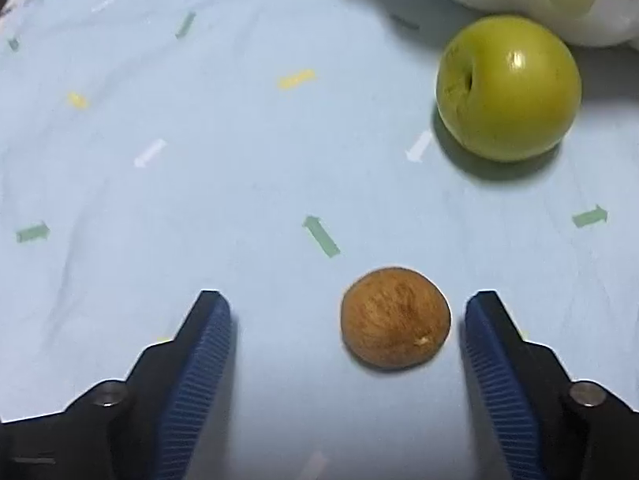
width (the small brown fruit located at x=394, y=317) (m) = 0.027
the small brown fruit located at x=394, y=317 depth value (m) = 0.110
Distance (the green apple located at x=508, y=82, the small brown fruit located at x=394, y=317) (m) = 0.074
